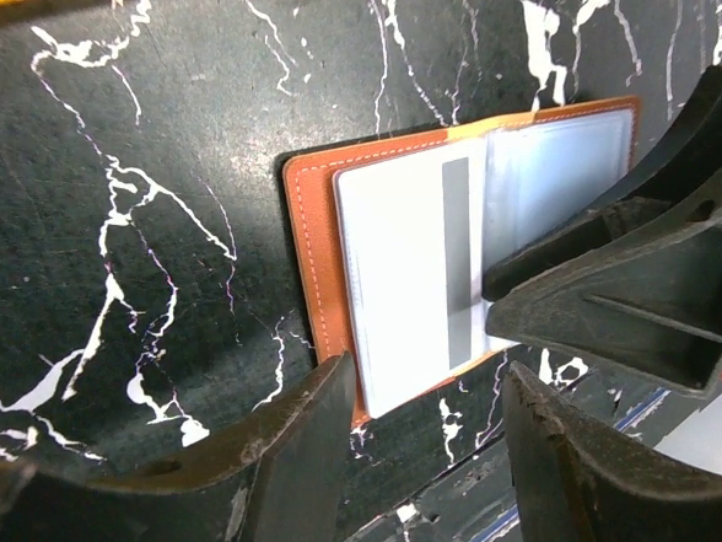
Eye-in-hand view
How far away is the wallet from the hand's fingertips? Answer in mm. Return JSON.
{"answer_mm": 57}
